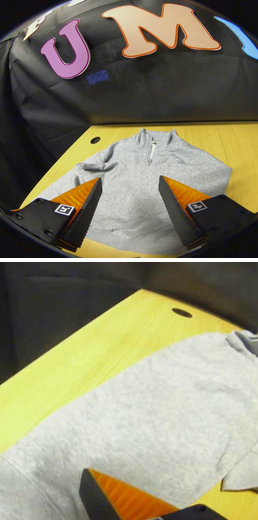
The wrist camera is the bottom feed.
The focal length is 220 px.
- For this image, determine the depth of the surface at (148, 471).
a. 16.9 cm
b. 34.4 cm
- a.
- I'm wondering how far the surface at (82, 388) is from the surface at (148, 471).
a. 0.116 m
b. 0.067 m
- a.
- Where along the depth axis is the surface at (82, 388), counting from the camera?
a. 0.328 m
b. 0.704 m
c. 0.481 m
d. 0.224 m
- d.
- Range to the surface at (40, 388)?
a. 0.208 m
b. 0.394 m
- a.
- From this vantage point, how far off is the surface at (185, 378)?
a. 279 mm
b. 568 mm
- a.
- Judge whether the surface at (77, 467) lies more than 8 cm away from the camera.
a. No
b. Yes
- b.
